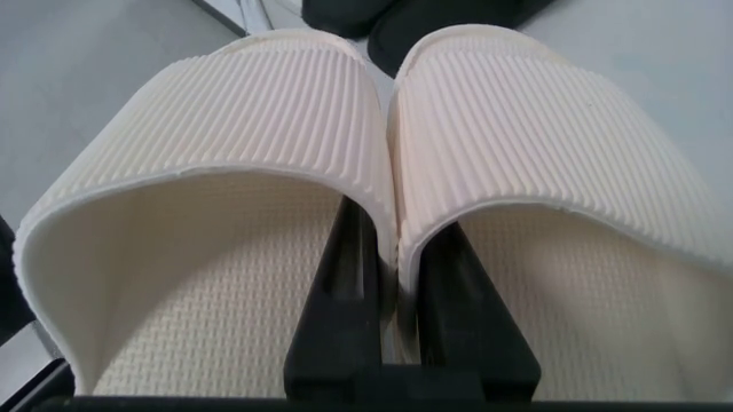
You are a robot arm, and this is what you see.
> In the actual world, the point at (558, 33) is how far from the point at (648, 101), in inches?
That's roughly 3.6 inches.
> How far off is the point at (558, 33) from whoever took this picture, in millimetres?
Maybe 312 millimetres.
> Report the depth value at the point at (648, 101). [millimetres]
Roughly 272 millimetres.
